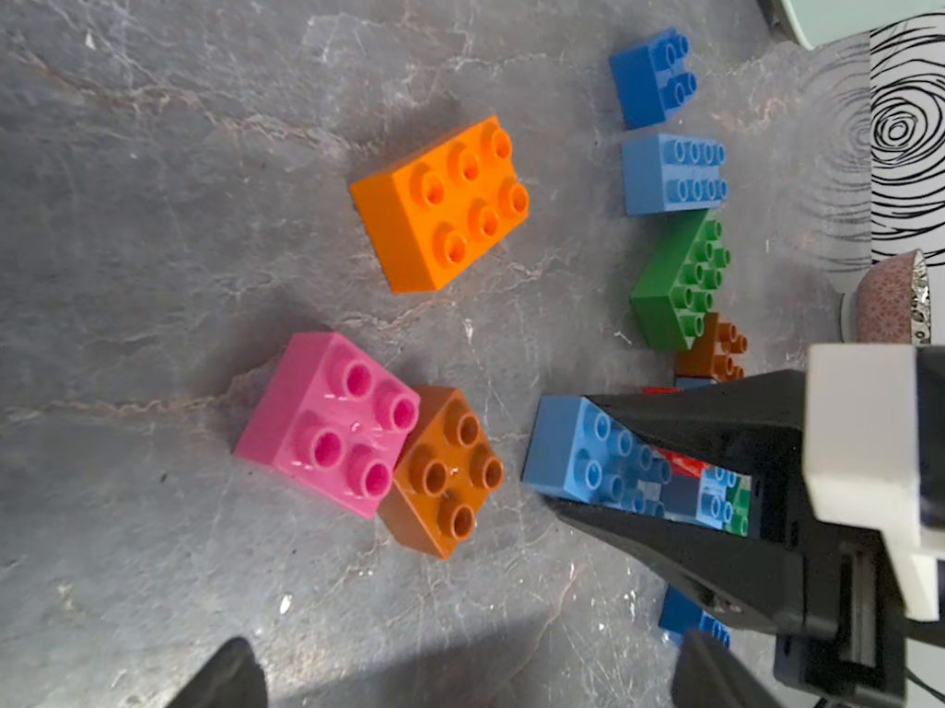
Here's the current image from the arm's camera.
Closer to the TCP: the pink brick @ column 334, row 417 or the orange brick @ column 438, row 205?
the pink brick
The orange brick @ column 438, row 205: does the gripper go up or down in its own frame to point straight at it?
up
